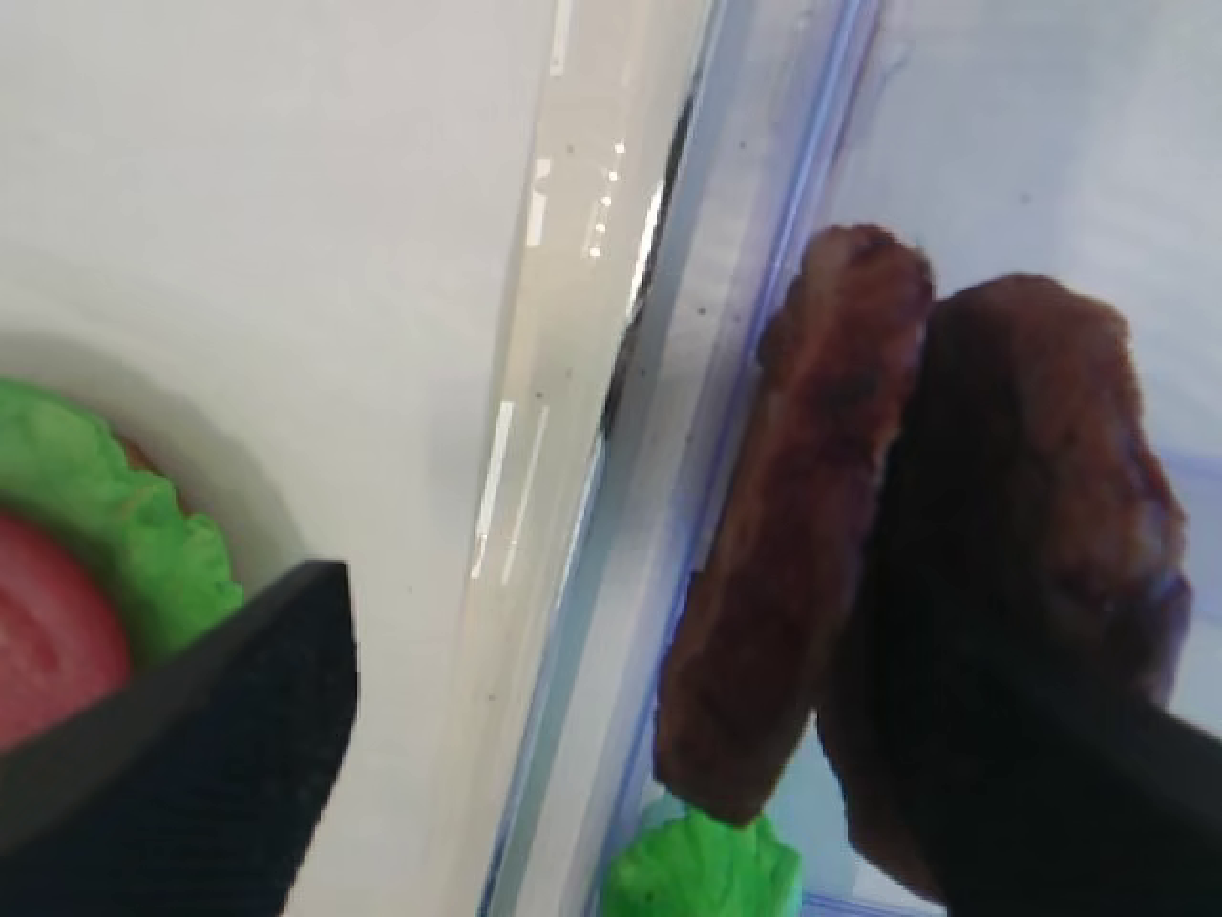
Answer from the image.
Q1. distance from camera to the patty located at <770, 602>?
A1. About 103 mm.

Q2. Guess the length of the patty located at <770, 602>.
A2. About 76 mm.

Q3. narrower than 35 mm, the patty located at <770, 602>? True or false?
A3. True.

